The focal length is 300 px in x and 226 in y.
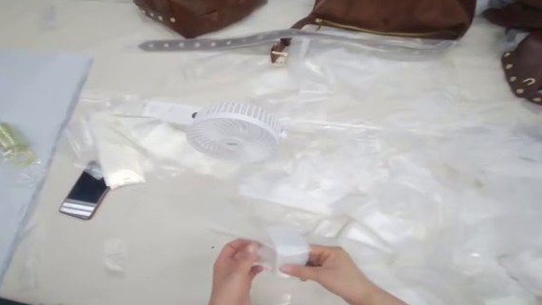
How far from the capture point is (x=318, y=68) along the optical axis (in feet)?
2.377

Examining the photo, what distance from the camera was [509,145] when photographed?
2.113 ft

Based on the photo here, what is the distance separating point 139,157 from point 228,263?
0.372 m

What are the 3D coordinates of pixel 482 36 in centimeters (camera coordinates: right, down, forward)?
(47.8, -34.8, 75.8)

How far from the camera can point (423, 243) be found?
0.564 metres

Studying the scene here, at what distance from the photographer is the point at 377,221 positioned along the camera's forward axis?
57.7 cm

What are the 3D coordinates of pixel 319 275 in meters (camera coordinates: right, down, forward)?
(0.064, 0.222, 0.400)

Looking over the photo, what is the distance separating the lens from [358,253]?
556 millimetres

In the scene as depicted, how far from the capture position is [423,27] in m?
0.720

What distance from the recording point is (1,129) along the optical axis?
0.613m

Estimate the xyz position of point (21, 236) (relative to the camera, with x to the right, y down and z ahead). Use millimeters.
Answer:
(-525, 233, 581)

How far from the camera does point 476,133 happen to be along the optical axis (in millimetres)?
662

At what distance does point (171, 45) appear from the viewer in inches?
29.91

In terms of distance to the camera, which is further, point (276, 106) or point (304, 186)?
point (276, 106)

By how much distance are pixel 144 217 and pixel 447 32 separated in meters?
0.839

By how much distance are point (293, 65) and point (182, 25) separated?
29.6 cm

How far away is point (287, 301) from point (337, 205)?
0.848 ft

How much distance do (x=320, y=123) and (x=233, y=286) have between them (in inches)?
18.22

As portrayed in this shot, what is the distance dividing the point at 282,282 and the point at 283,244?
8.17 inches
